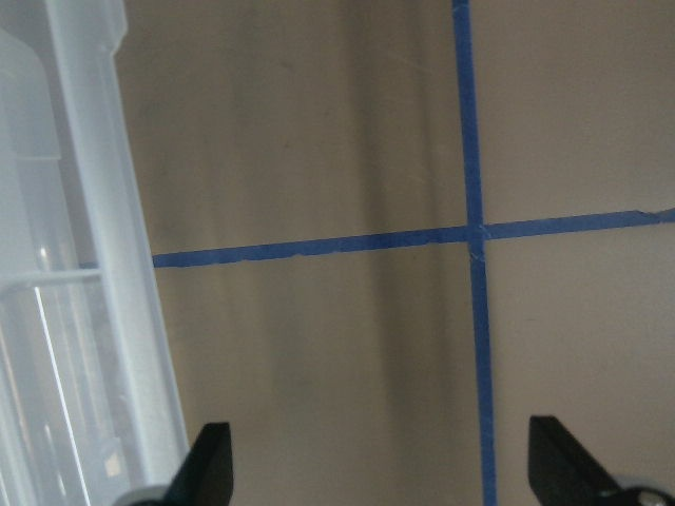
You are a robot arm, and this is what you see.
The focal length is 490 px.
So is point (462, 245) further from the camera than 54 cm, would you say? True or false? False.
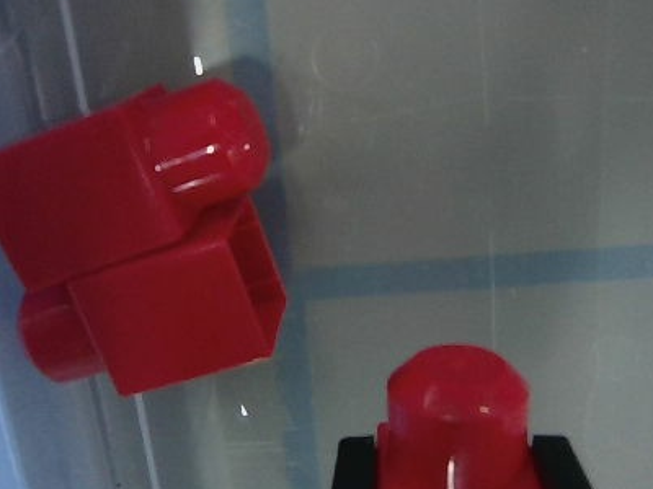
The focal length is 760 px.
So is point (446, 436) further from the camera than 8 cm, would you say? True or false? True.
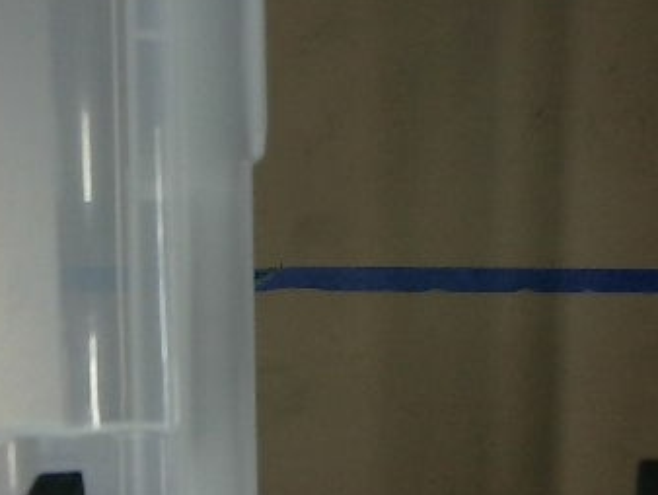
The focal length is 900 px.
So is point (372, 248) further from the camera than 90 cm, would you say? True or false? False.
